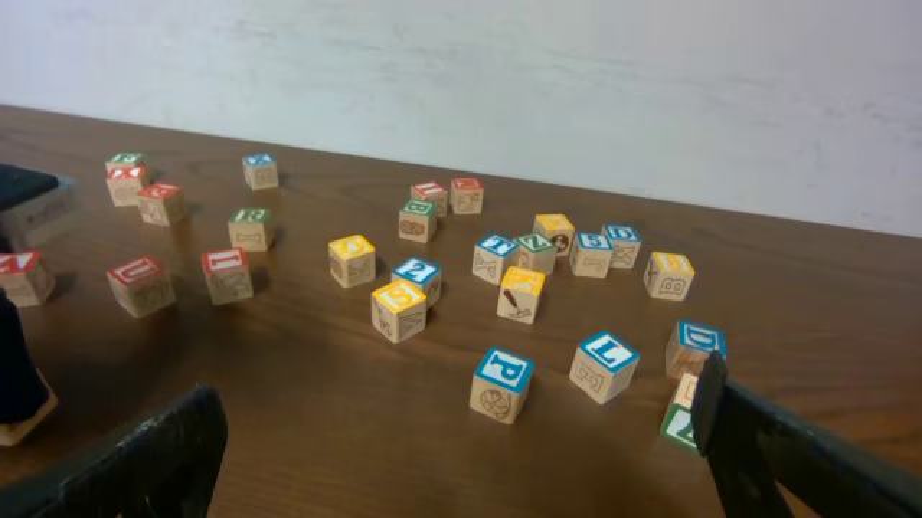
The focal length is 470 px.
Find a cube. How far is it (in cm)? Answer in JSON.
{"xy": [607, 360], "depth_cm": 30.1}
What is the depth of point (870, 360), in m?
0.372
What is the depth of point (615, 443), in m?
0.286
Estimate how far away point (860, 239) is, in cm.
55.2
